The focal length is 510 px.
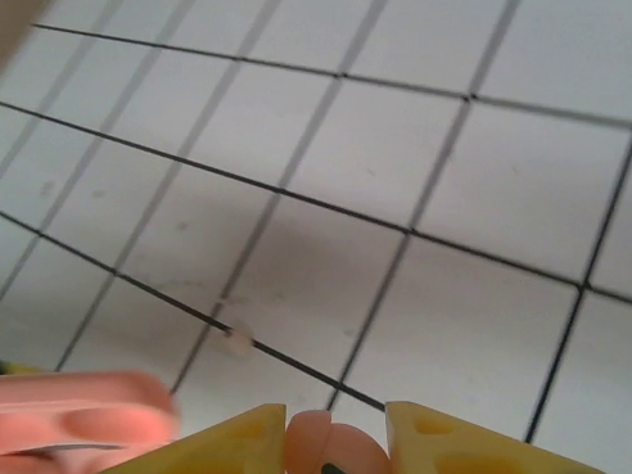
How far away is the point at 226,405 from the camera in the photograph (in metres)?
0.306

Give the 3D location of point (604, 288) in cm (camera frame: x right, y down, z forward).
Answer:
(14.8, 2.6, 25.5)

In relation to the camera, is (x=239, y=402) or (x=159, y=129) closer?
(x=239, y=402)

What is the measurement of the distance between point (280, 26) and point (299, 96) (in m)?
0.082

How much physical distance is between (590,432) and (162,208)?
313mm

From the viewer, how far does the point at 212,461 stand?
0.070m

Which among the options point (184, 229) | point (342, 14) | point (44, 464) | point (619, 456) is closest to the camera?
point (44, 464)

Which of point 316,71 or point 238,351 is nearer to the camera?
point 238,351

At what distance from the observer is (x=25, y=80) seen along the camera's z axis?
0.535 metres

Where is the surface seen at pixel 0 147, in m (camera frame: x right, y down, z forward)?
(-0.311, -0.089, 0.504)

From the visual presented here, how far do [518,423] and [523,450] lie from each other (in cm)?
20.0

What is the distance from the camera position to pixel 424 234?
0.303m

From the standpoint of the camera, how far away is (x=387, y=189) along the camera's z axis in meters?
0.324

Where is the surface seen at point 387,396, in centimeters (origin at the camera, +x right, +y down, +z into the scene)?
(3.9, 8.6, 27.3)

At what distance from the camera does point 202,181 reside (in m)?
0.386

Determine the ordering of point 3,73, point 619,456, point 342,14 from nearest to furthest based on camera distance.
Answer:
point 619,456 → point 342,14 → point 3,73

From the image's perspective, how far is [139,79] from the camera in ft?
1.524

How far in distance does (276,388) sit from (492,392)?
0.122 m

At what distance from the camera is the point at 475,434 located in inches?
2.90

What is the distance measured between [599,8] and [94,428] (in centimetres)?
36.2

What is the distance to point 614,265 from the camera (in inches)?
10.13

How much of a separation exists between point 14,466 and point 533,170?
0.280 m

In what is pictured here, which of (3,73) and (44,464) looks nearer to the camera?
(44,464)
